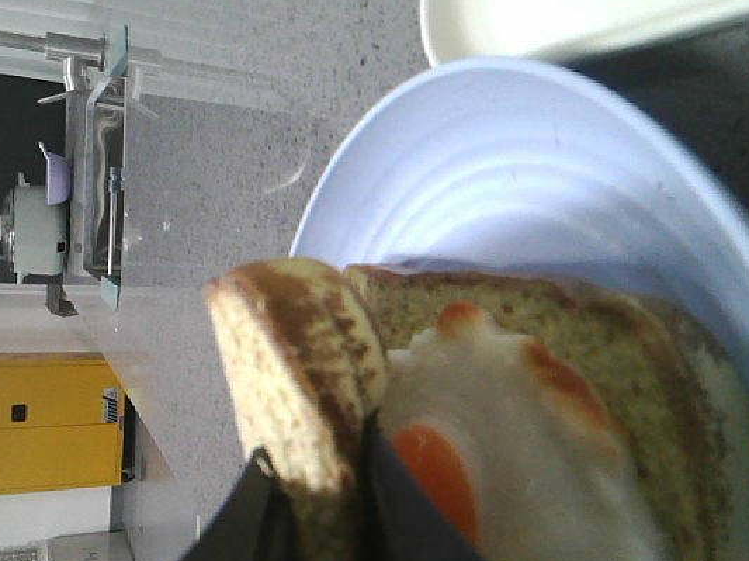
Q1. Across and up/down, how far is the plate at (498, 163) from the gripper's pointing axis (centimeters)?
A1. right 4.6 centimeters and up 4.2 centimeters

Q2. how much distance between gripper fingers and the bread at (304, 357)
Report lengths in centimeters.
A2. 3.1 centimeters

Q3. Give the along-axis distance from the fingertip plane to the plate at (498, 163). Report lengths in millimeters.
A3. 87 millimeters

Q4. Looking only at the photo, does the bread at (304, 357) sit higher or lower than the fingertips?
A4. higher

